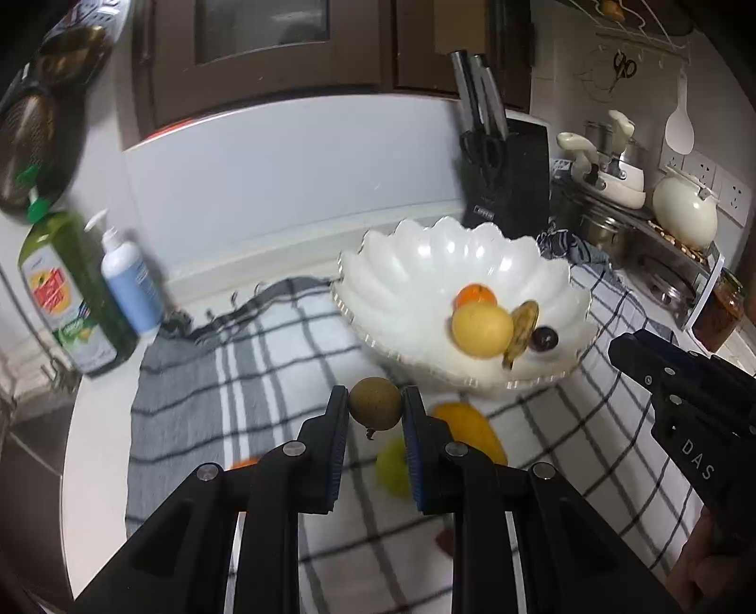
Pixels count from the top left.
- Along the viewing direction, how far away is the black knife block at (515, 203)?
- 38.3 cm
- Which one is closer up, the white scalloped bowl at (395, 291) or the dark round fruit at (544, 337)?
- the dark round fruit
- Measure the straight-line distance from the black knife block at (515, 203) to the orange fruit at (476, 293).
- 20.1 cm
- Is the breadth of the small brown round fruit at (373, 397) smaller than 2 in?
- yep
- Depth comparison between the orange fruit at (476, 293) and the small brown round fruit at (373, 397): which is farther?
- the orange fruit
